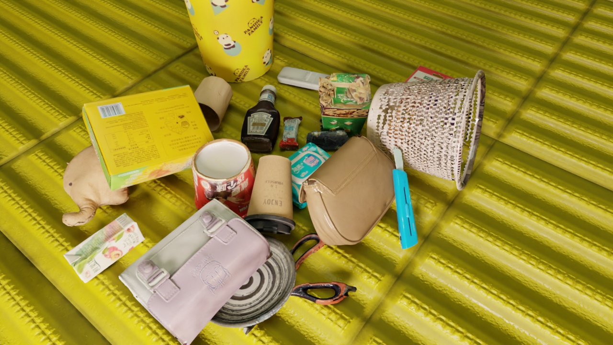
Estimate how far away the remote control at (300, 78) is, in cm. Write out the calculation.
Edge pixels: (277, 78), (329, 75)
Real span parallel to the image plane: about 13.1 cm
Span in pixels = sqrt((329 - 277)^2 + (78 - 75)^2) = 52 px
Focal length: about 440 px
Depth = focal length * real span / span in pixels = 440 * 13.1 / 52 = 110.8 cm
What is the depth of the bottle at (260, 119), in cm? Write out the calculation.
Edge pixels: (271, 85), (254, 152)
Real span parallel to the image plane: about 15.8 cm
Span in pixels = sqrt((271 - 254)^2 + (152 - 85)^2) = 69 px
Depth = focal length * real span / span in pixels = 440 * 15.8 / 69 = 100.8 cm
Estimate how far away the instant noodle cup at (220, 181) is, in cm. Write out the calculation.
Edge pixels: (239, 141), (239, 216)
Real span parallel to the image plane: about 14.2 cm
Span in pixels = 216 - 141 = 75 px
Depth = focal length * real span / span in pixels = 440 * 14.2 / 75 = 83.3 cm
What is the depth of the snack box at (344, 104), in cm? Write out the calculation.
Edge pixels: (350, 73), (350, 136)
Real span parallel to the image plane: about 13.8 cm
Span in pixels = 136 - 73 = 63 px
Depth = focal length * real span / span in pixels = 440 * 13.8 / 63 = 96.4 cm
